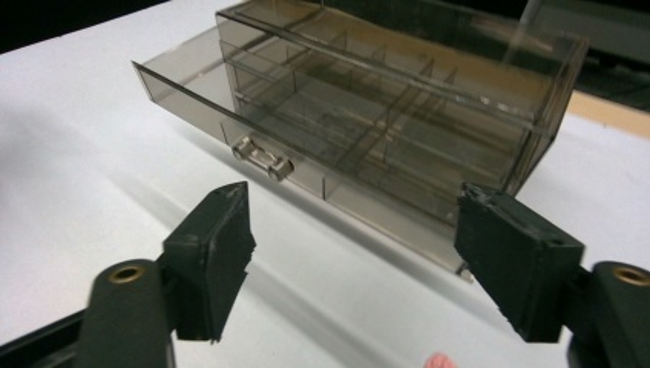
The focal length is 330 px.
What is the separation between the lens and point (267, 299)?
0.205 metres

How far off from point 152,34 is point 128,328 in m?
0.491

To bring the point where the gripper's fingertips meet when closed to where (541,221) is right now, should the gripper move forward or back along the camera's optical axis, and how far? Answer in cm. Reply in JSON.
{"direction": "back", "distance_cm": 3.7}

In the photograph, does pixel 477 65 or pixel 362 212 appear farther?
pixel 477 65

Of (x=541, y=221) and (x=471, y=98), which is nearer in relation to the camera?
(x=541, y=221)

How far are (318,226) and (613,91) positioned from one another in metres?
1.832

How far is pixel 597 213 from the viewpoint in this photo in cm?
25.4

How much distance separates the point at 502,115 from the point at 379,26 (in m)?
0.182

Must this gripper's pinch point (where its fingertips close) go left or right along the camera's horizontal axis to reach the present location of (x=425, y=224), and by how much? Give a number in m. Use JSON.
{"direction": "right", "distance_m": 0.031}

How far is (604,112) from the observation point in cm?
38.0

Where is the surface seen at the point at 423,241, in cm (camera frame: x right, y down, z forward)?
(4.3, 2.5, 14.4)

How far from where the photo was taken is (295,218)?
246mm

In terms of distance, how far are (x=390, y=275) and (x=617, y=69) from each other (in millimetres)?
2029

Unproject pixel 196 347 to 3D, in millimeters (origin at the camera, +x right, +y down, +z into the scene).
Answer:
(-71, 92, 186)

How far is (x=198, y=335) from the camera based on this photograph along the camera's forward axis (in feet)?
0.230

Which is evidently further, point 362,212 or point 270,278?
point 270,278

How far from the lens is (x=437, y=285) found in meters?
0.212

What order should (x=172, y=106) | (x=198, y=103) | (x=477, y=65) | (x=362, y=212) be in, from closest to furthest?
(x=362, y=212) → (x=198, y=103) → (x=172, y=106) → (x=477, y=65)

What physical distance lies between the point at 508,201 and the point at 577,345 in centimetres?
3.4

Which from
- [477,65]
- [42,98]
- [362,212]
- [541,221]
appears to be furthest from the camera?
[42,98]

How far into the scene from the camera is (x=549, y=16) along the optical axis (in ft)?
4.311

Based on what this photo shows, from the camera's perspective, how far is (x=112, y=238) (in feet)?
0.763

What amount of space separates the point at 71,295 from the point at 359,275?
18.0 cm

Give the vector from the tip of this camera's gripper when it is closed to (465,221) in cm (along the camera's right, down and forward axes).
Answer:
(3.1, 0.4, -1.8)

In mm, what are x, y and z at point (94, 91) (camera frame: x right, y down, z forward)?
(-245, -98, 352)

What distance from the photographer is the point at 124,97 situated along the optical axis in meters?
0.346

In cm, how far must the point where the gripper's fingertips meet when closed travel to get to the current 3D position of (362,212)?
4.8
